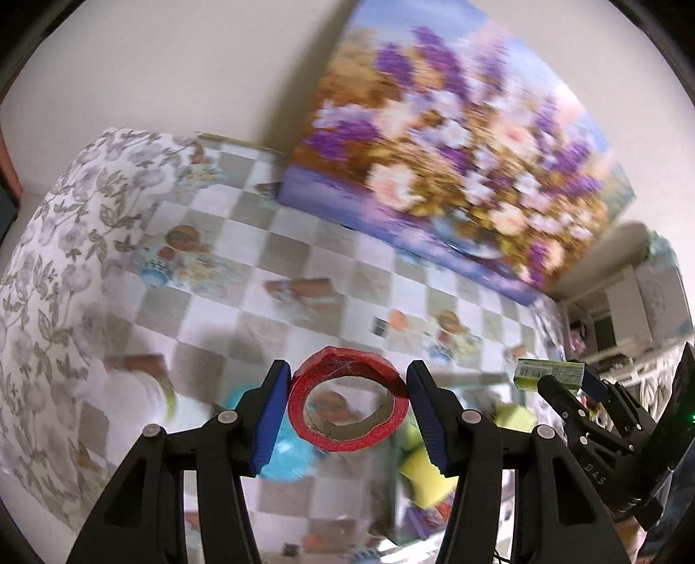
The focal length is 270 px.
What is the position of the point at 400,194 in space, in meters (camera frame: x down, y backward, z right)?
(-0.151, -0.363, 0.079)

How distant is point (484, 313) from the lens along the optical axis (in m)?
0.460

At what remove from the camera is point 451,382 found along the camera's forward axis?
15.07 inches

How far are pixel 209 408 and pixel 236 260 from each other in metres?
0.191

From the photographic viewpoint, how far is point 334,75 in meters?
0.238

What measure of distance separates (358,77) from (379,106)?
48 mm

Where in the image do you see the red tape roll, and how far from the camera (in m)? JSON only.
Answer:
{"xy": [349, 406], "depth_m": 0.316}

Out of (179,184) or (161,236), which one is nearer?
(161,236)

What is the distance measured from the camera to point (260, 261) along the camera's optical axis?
0.343 m

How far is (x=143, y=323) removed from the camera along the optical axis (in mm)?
257

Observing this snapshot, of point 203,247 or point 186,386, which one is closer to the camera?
point 186,386

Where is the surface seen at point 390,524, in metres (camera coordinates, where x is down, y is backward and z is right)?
(0.315, -0.267, 0.062)

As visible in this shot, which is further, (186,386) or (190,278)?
(190,278)

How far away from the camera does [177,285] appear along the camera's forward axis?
29.0 centimetres

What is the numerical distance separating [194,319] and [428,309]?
0.340m

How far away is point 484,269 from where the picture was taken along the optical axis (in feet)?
1.495

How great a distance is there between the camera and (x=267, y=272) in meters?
0.342

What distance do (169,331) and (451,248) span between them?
442 millimetres
